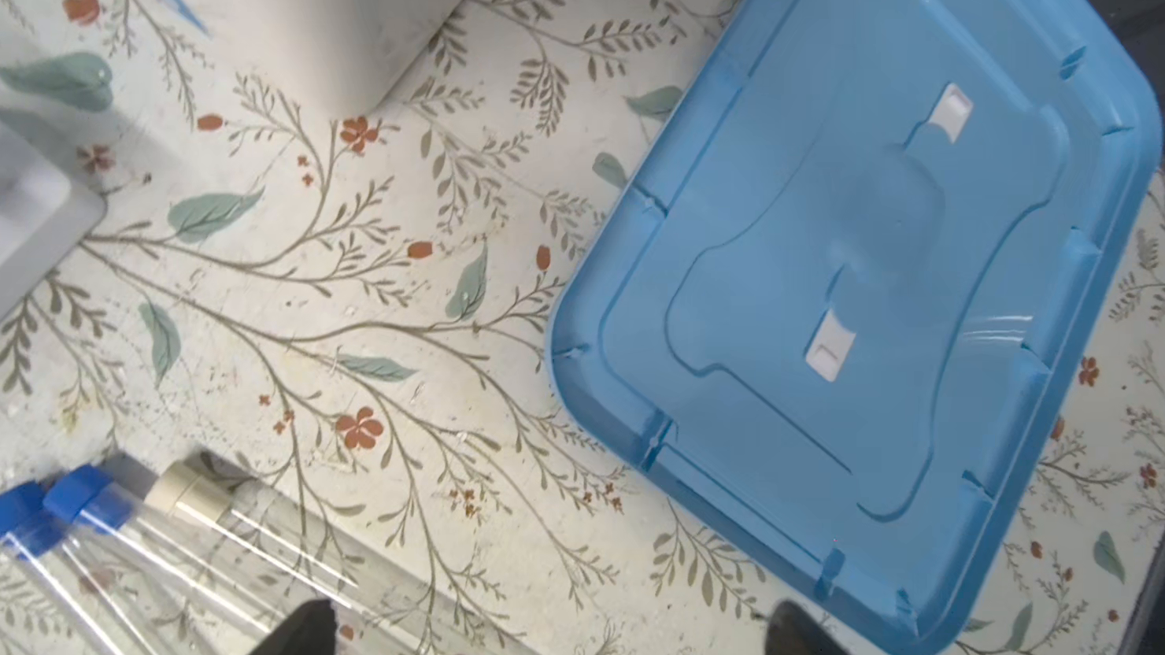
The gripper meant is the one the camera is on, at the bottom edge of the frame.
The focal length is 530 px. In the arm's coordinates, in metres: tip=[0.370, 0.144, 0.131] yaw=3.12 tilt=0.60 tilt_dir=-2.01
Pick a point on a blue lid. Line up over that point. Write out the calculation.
Blue lid: pixel (828, 308)
Where the gripper would land: (463, 488)
Gap right in the picture: about 0.171 m
Gap up in the picture: about 0.071 m
Picture right, in the arm's axes = (cos(yaw), sin(yaw)) = (cos(3.12), sin(3.12)) = (-1.000, 0.022)
Picture up, in the arm's axes = (-sin(yaw), cos(yaw)) = (-0.022, -1.000)
Move = gap right * picture right + gap up * picture up = 0.171 * (-1.000, 0.022) + 0.071 * (-0.022, -1.000) = (-0.173, -0.067) m
Goal = tip + move = (0.370, 0.144) + (-0.173, -0.067) = (0.197, 0.077) m
Distance to move = sqrt((-0.173)^2 + (-0.067)^2) = 0.186 m
Lined up to begin with (within 0.02 m)? 0.186 >= 0.02, so no
